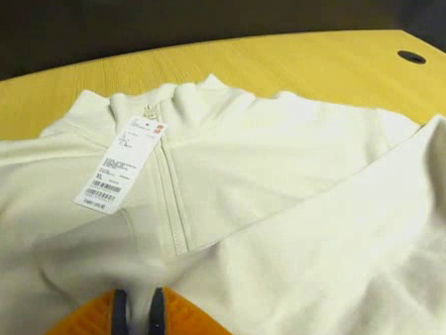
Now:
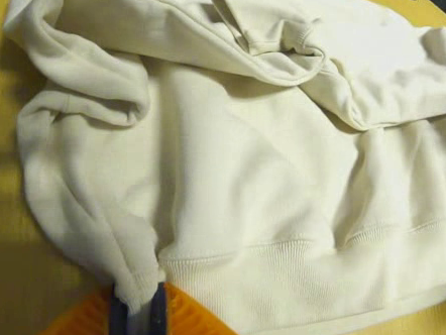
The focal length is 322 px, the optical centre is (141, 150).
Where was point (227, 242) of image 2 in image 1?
out of view
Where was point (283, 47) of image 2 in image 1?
out of view
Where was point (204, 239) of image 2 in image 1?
out of view
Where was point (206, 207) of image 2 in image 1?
out of view
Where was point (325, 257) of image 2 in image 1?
out of view
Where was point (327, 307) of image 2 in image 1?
out of view
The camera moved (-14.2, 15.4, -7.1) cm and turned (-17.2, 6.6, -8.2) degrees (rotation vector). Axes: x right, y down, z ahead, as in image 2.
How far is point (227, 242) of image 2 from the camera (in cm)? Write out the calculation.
Same point in image 1: out of view, so can't triangulate
Estimated depth: about 14.1 cm
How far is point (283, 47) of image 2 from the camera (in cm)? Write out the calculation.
Same point in image 1: out of view, so can't triangulate
Estimated depth: about 21.6 cm
